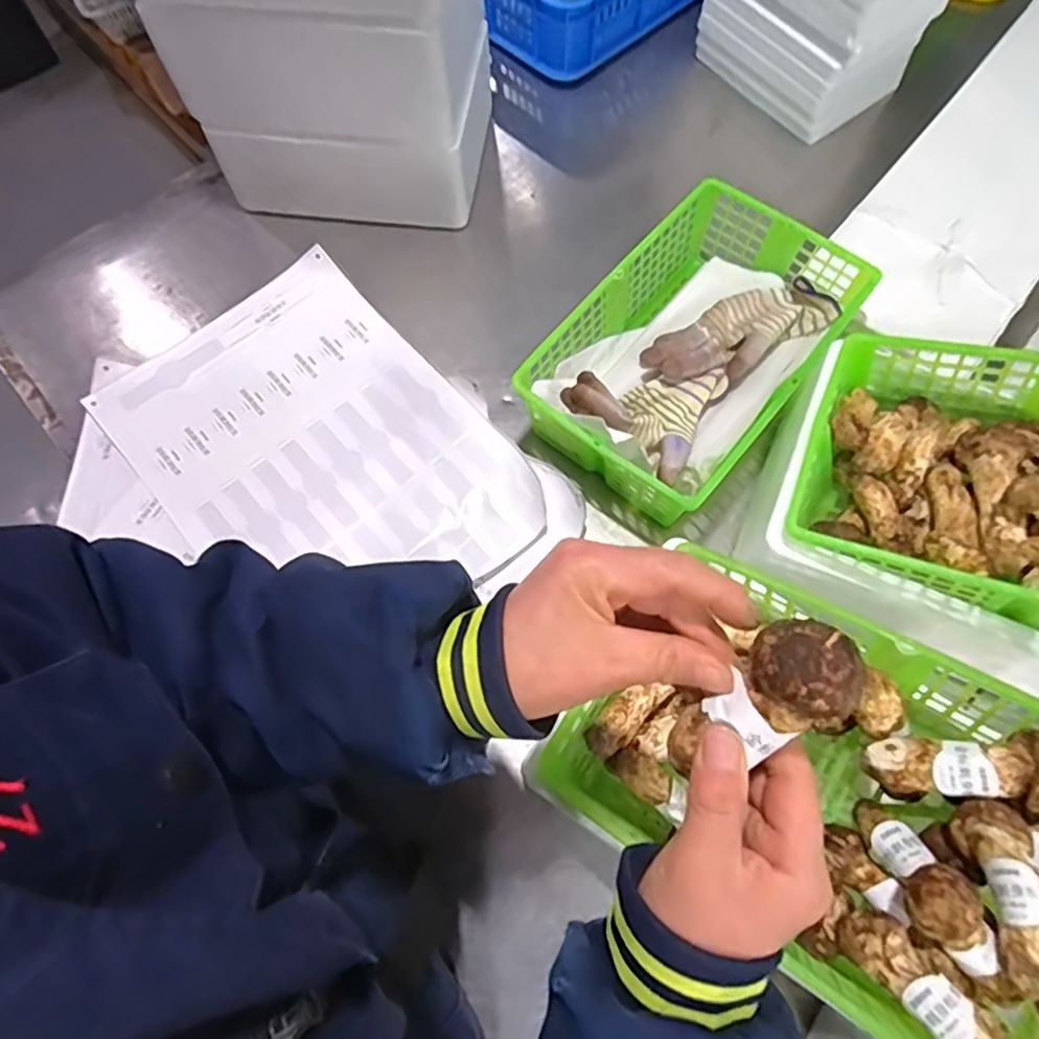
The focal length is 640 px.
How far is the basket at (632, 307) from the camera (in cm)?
69.2
